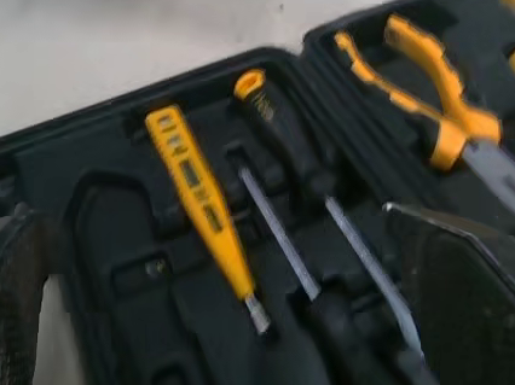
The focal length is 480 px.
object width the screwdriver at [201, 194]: 0.6 inches
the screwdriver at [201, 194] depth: 8.6 inches
